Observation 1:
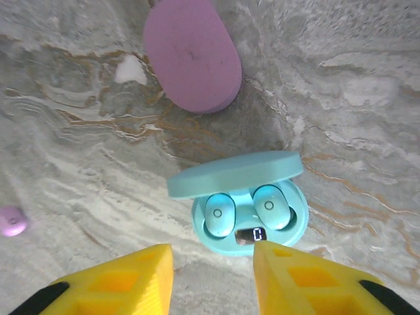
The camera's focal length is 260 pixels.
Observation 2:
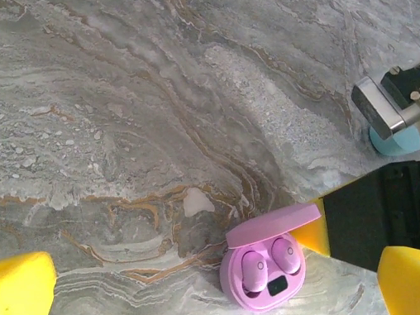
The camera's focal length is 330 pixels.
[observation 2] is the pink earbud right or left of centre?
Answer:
Right.
